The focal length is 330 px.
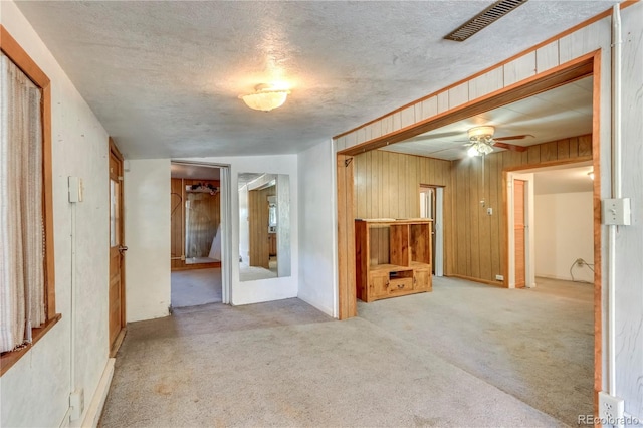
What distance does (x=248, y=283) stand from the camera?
4605 millimetres

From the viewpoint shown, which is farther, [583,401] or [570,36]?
[583,401]

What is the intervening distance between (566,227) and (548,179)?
39.0 inches

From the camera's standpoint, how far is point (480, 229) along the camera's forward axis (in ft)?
19.5

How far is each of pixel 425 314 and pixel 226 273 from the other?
269cm

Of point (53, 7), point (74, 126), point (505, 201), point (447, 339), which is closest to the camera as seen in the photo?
point (53, 7)

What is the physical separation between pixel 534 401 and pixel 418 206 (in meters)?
4.12

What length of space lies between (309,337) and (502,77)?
2687mm

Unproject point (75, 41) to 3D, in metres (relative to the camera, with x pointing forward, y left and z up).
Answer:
(1.47, 1.09, 0.76)

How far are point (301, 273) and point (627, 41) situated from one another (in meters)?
4.04

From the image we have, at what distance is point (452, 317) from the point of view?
390 cm

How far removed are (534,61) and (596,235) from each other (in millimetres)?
950

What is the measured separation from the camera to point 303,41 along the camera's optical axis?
5.21ft

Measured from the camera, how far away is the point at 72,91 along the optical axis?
1.90 meters

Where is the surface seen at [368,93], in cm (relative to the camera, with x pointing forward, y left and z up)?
(238, -33, 86)

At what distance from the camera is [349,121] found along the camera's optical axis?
3105mm

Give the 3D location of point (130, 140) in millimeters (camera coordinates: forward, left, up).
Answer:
(3201, 1840, 710)

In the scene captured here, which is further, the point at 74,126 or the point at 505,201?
the point at 505,201

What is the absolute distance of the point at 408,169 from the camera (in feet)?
19.4

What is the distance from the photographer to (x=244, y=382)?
2.40 metres

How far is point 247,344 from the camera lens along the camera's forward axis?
313 centimetres

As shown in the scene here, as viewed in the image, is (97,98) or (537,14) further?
(97,98)

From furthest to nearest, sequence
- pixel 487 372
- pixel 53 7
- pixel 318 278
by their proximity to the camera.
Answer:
pixel 318 278 > pixel 487 372 > pixel 53 7
